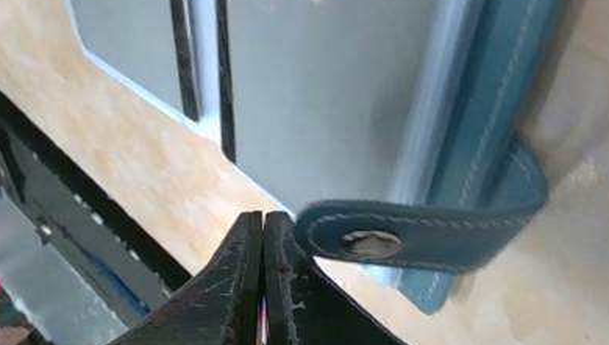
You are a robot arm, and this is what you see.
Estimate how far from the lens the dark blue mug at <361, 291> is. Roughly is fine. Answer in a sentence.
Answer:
There isn't a dark blue mug in this view.
Are the camera and the surface at <592, 303> separated by more than 10cm?
Answer:
Yes.
Give a pixel on the teal-blue wallet, and its distance along the optical axis in cm.
Answer:
<514, 33>, 11cm
